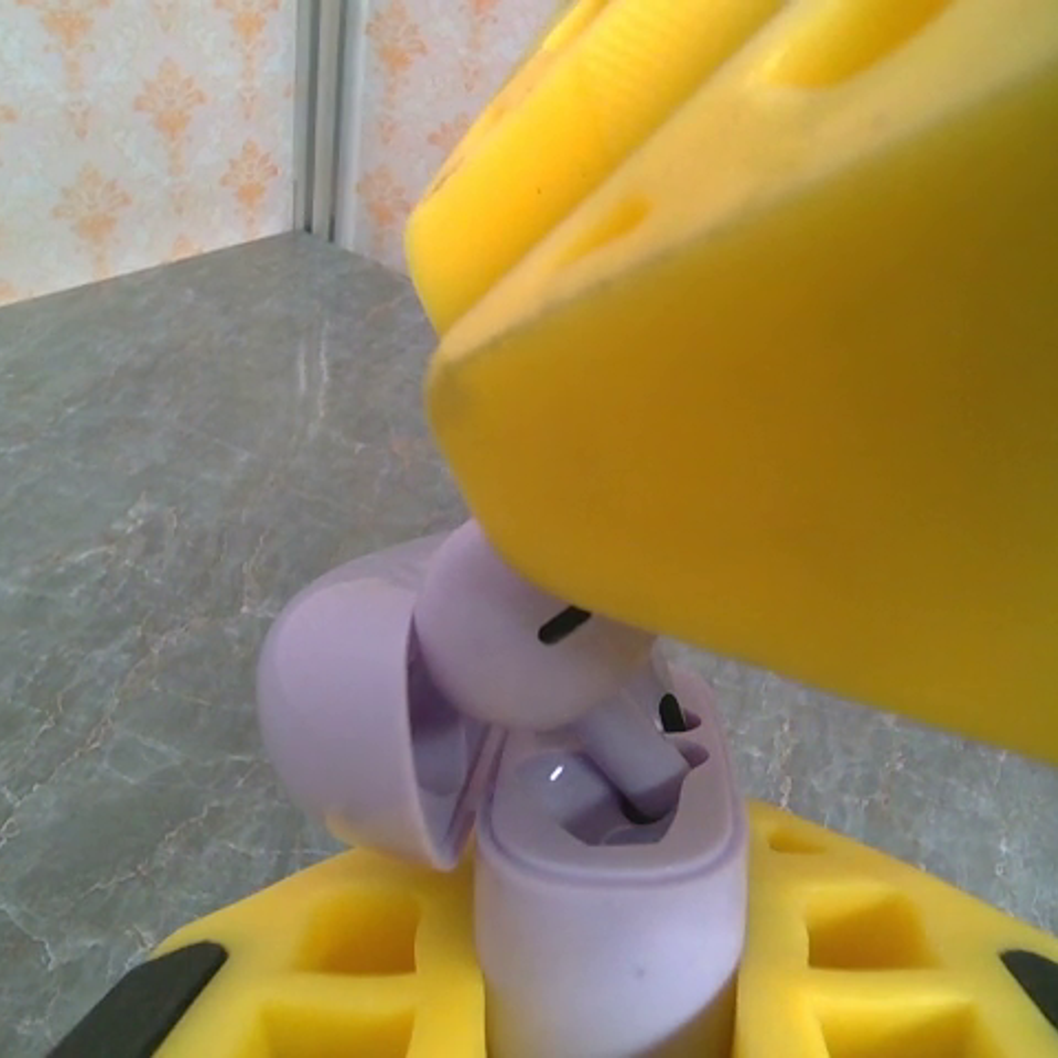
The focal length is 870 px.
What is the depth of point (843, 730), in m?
0.41
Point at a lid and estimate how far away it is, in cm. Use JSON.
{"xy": [371, 748], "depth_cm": 6.1}
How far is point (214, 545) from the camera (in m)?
0.41
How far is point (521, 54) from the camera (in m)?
0.63
